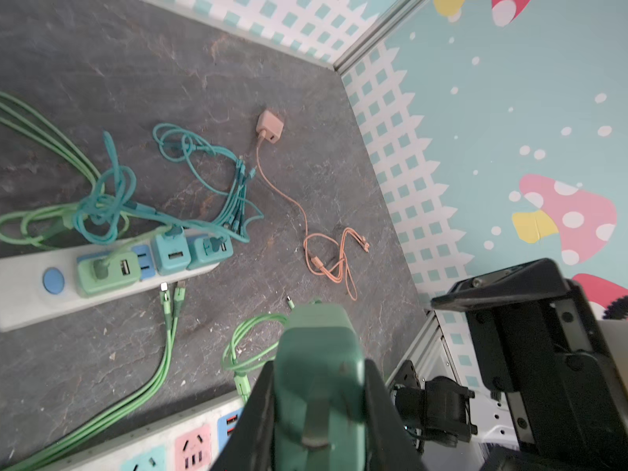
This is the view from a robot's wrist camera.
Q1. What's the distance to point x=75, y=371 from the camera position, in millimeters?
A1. Looks like 248 millimeters.

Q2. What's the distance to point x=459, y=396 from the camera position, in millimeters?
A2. Looks like 440 millimeters.

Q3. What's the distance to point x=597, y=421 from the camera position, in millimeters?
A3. Looks like 137 millimeters.

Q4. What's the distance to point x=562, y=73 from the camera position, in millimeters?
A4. Looks like 491 millimeters.

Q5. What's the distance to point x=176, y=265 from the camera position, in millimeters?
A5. Looks like 258 millimeters.

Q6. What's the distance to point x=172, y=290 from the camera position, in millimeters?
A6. Looks like 317 millimeters.

